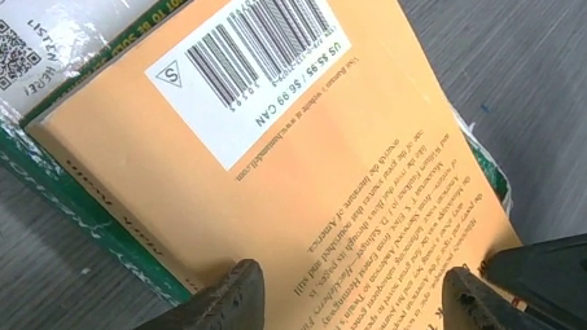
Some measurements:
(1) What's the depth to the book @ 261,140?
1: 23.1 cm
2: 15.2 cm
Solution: 2
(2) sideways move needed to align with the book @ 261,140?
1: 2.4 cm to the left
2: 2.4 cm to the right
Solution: 1
